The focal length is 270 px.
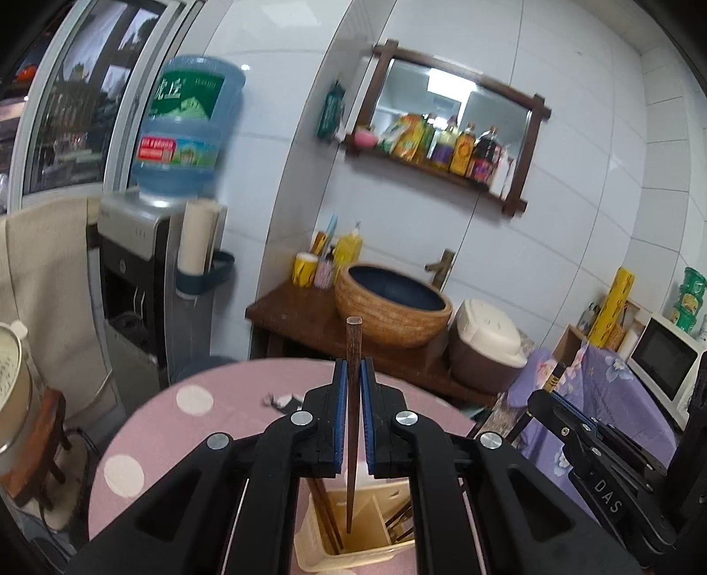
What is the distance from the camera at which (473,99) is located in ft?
2.626

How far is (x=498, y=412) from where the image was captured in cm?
69.3

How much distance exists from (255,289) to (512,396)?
0.842 m

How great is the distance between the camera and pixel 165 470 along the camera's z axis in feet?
0.834

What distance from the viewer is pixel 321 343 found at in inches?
28.26

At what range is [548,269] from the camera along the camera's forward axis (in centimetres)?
95.8

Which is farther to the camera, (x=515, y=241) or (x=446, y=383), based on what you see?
(x=515, y=241)

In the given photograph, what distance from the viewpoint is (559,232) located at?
89.6cm

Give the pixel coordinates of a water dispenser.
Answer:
(146, 266)

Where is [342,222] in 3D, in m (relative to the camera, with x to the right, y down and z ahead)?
(-0.048, -0.303, 1.073)

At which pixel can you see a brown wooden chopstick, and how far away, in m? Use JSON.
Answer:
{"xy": [352, 425], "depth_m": 0.123}

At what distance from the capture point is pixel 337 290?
813 millimetres

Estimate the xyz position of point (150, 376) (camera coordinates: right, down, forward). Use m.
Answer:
(-0.621, 0.241, 0.626)

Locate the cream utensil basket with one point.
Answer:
[327, 553]

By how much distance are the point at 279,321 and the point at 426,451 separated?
70.9cm

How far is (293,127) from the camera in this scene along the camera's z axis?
614mm

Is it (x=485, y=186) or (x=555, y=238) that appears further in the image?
(x=555, y=238)

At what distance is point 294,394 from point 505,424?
2.172 feet

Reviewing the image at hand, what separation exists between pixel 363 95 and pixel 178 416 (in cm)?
118.3
